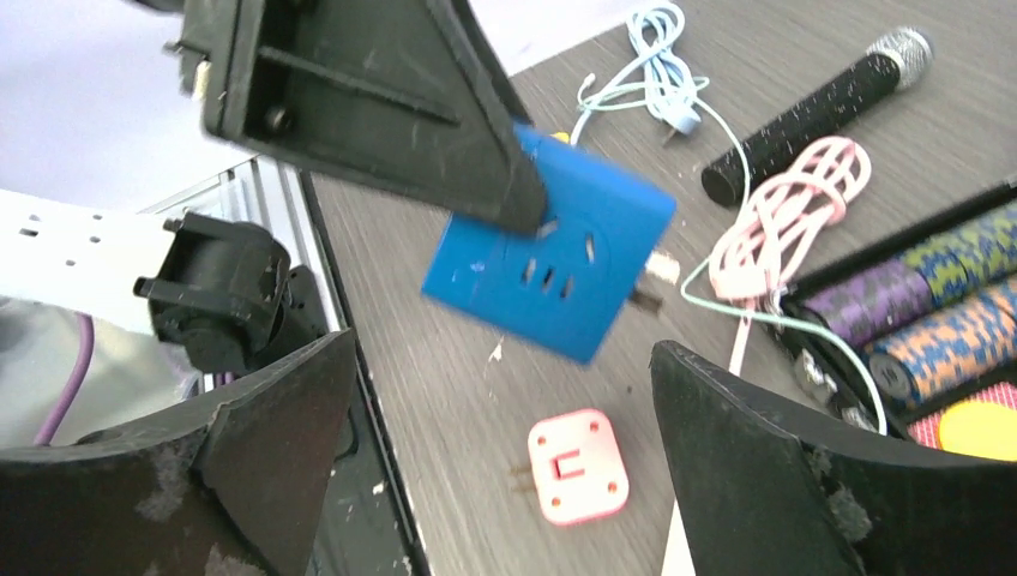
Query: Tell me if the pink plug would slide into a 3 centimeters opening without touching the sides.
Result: No
